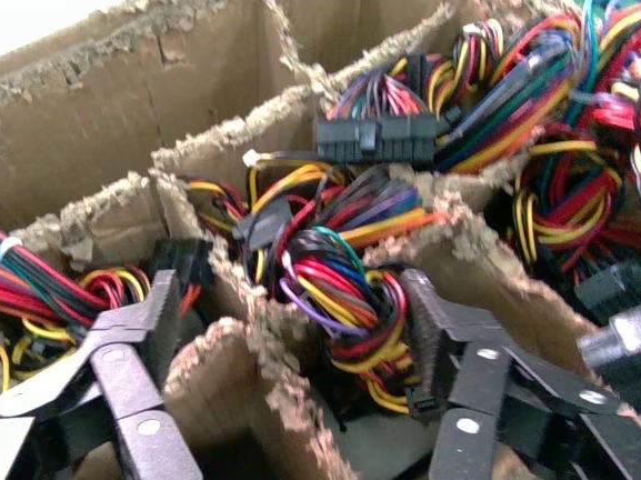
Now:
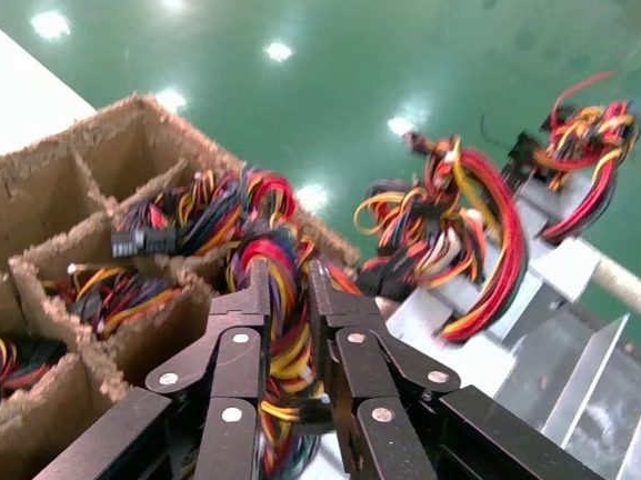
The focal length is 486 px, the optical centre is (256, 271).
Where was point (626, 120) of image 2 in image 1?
out of view
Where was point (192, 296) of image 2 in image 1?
[458, 245]
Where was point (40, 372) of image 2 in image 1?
[181, 344]
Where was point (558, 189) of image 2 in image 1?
out of view
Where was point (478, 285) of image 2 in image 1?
out of view
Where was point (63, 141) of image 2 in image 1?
out of view
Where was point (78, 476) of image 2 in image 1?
on the gripper
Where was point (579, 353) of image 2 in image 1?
out of view
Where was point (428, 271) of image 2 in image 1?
out of view
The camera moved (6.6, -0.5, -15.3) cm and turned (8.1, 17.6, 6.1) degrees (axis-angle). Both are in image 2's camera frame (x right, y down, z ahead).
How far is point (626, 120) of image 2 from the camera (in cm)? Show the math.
In image 1: out of view, so can't triangulate
Depth by eye ≈ 40.8 cm
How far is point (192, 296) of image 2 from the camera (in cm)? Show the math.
In image 1: (458, 245)
Lens distortion: small
With the camera's turn undone = (458, 245) rotated by (-8.1, -17.6, -6.1) degrees = (298, 301)
Shift in x = 298 − 192 = 106 px
Pixels from centre = 298 − 256 = 42 px
Depth = (focal length × move right − pixels from centre × move ahead) ÷ shift = (486 × 6.6 − 42 × (-15.3)) ÷ 106 = (3207.6 − (-642.6)) ÷ 106 = 3850.2 ÷ 106 = 36.3 cm
